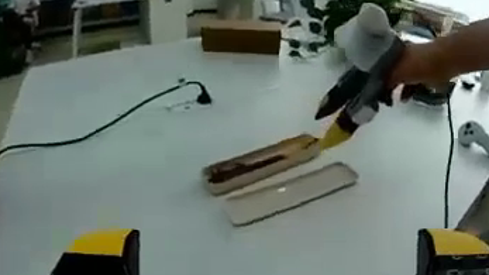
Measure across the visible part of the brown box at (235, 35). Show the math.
Actual size ≈ 29.3 cm
Opposite edges: (202, 34), (279, 38)
Size in the image = √((279 − 202)² + (38 − 34)²) = 77 px
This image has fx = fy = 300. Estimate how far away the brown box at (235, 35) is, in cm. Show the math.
Depth = focal length × actual size ÷ size in the image = 300 × 29.3 ÷ 77 = 114.2 cm
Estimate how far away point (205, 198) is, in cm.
43.1
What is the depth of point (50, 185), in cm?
37.9
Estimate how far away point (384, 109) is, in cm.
77.2
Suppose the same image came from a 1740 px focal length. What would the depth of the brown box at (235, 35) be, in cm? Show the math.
Depth = focal length × actual size ÷ size in the image = 1740 × 29.3 ÷ 77 = 662.1 cm
